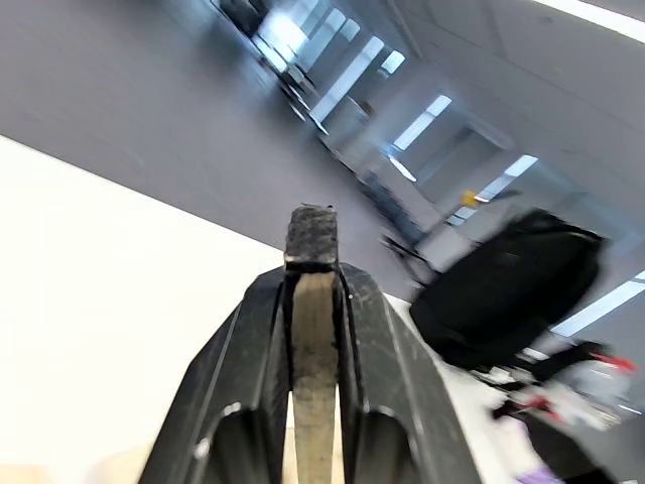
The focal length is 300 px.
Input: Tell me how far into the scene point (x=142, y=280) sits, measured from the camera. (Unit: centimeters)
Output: 31.0cm
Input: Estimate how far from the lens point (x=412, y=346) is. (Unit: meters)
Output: 0.062m
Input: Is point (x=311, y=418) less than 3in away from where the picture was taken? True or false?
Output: False
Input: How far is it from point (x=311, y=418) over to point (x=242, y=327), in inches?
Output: 1.7in
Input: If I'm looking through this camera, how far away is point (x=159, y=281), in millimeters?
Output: 325mm
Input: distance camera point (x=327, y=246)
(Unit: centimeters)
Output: 7.6cm
